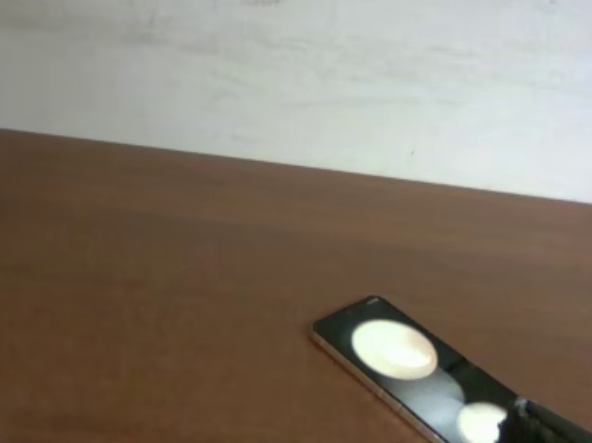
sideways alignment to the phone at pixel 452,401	Right 5 in.
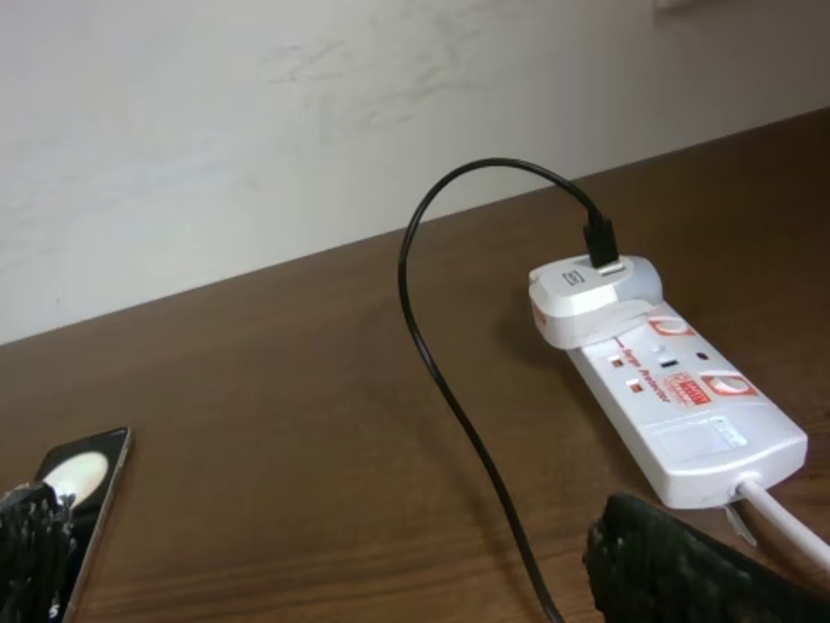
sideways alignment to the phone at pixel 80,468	Left 7 in.
